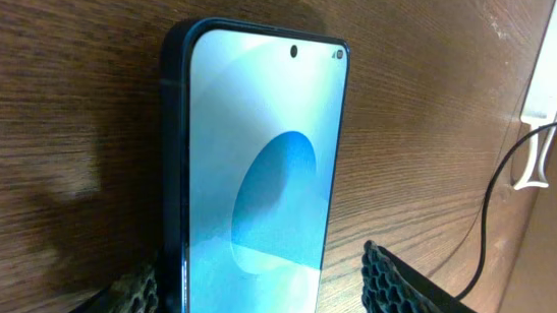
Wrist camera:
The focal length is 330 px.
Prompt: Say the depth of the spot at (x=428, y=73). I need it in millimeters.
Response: About 187 millimeters from the camera.

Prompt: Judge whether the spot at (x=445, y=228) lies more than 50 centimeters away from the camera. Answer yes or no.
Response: No.

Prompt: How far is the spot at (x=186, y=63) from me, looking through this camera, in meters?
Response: About 0.068 meters from the camera.

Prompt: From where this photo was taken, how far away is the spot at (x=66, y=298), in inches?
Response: It's roughly 3.1 inches from the lens.

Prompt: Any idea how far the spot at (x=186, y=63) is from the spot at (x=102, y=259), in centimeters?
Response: That's roughly 5.5 centimeters.

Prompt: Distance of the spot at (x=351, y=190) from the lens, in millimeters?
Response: I'd say 161 millimeters.

